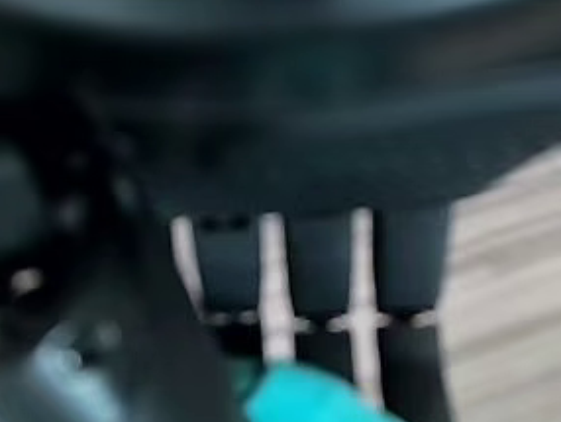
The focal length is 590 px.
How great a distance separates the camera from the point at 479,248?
0.73 meters

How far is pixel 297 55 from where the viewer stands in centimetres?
5.5

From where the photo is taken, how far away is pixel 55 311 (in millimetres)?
55

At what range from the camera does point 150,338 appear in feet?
0.19

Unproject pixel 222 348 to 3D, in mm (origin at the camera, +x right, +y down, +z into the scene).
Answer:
(-15, 36, 151)

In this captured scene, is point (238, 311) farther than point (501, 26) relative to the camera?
Yes

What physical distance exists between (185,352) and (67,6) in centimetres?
3.4

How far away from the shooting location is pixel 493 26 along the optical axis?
0.06 metres

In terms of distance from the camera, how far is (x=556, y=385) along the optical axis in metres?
0.60

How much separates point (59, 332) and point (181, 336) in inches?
0.55

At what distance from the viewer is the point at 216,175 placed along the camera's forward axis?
0.225 ft

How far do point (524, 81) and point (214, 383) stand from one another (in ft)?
0.15

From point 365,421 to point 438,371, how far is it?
0.118 feet

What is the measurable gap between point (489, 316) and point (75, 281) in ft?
2.21

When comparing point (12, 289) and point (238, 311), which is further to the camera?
point (238, 311)

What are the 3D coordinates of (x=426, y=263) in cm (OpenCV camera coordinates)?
(3.8, 1.4, 15.0)

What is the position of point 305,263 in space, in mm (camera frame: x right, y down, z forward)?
(6, 14, 155)

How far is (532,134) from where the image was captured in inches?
2.60

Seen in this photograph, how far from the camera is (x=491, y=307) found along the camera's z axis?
67.4 cm

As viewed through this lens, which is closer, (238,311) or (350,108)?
(350,108)

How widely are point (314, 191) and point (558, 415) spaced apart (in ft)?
2.04
